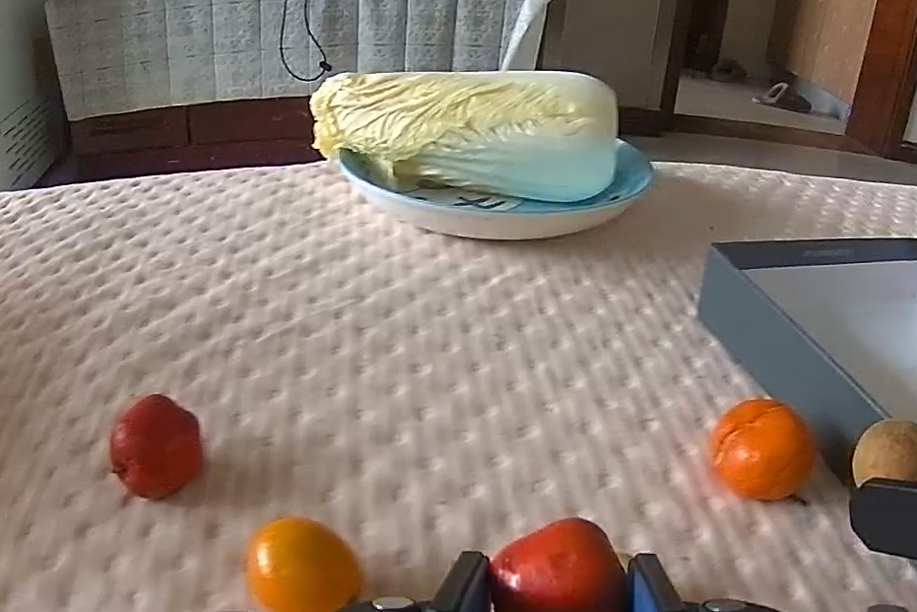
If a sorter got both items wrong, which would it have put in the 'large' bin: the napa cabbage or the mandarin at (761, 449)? the mandarin
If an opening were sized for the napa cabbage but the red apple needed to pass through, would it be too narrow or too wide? too wide
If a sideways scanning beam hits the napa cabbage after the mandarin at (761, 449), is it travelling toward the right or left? left
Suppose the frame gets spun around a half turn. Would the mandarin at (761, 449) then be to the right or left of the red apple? left
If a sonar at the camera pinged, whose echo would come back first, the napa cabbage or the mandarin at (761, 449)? the mandarin
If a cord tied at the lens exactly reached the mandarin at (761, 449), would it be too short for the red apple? no
